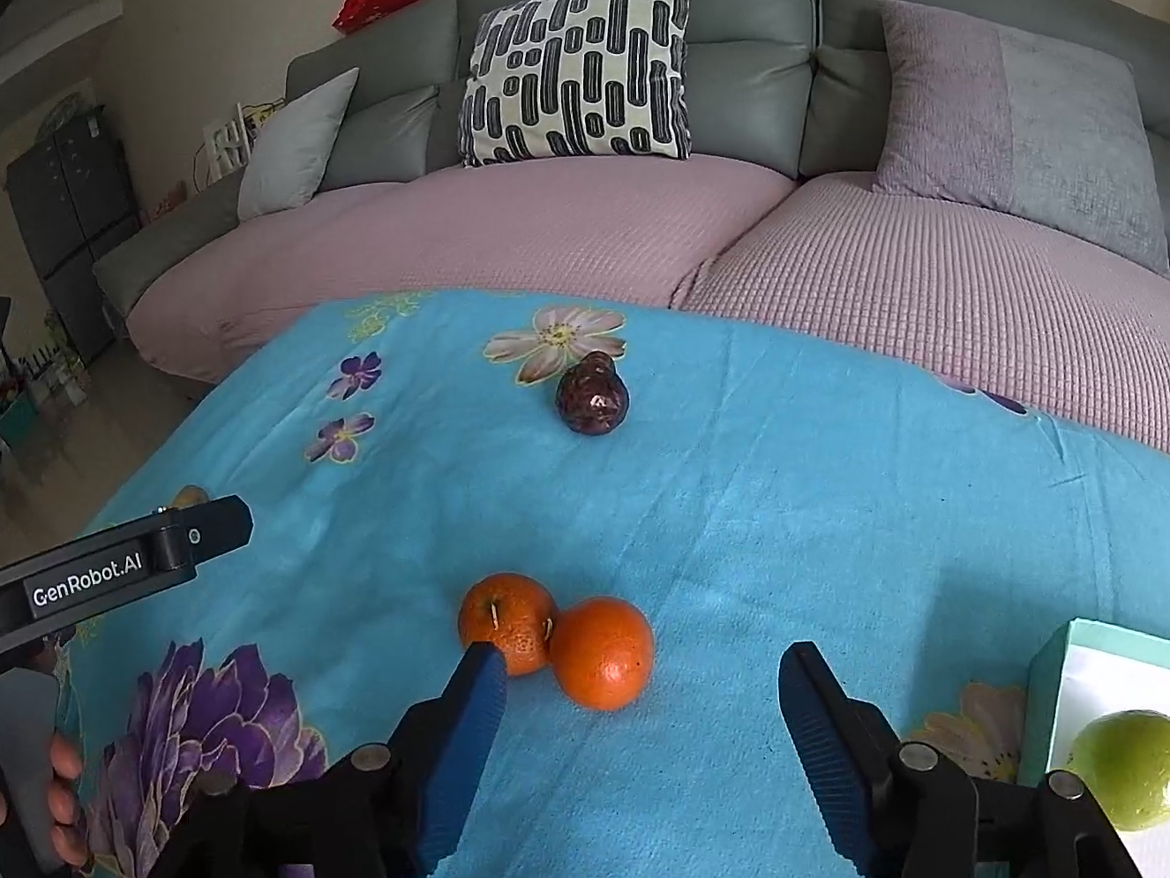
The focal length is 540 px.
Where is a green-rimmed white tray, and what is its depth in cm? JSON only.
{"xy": [1050, 683], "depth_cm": 12.9}
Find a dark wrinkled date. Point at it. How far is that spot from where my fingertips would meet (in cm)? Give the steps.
Where the fingertips would meet: pixel (641, 661), depth: about 12.9 cm
Dark wrinkled date: pixel (592, 403), depth: about 24.1 cm
Forward = object depth - fingertip depth = 24.1 - 12.9 = 11.2 cm
Right of the fingertips: about -2.1 cm
Down from the fingertips: about -8.6 cm
Total distance = sqrt(forward^2 + right^2 + down^2) = sqrt(11.2^2 + (-2.1)^2 + (-8.6)^2) = 14.3 cm
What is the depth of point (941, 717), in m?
0.152
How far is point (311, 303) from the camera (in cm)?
53.4
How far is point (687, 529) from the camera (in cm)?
21.4
